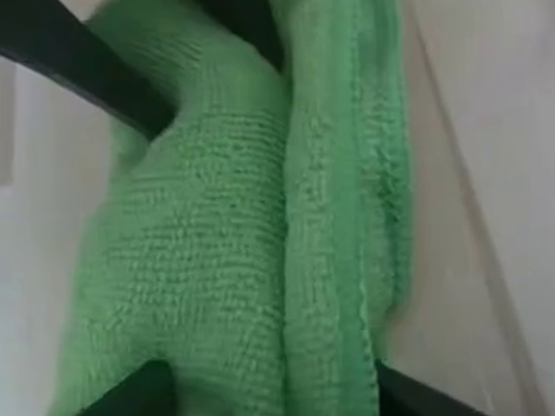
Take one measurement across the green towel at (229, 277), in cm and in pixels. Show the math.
Real size ≈ 6.8 cm
Edges: (80, 262), (400, 295)
Size in the image = sqrt((400 - 80)^2 + (295 - 262)^2) = 322 px
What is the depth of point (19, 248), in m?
0.154
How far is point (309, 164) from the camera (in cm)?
10.5
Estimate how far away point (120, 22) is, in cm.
13.1
